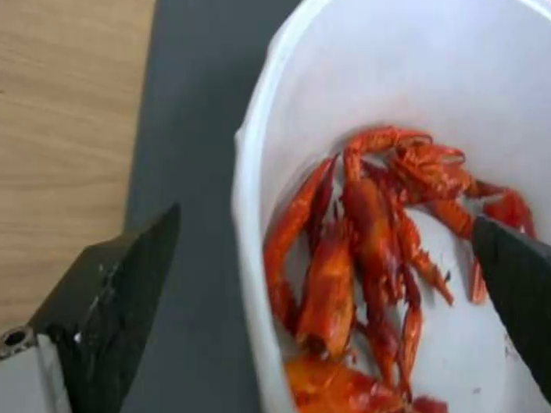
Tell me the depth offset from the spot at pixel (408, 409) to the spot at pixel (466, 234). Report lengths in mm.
60
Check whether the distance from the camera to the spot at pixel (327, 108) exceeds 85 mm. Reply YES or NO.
YES
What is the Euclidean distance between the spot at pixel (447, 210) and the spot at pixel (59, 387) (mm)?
213
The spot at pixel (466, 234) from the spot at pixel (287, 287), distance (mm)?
117
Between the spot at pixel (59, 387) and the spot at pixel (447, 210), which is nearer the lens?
spot at pixel (59, 387)
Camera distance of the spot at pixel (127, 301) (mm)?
96
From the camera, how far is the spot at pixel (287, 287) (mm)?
192
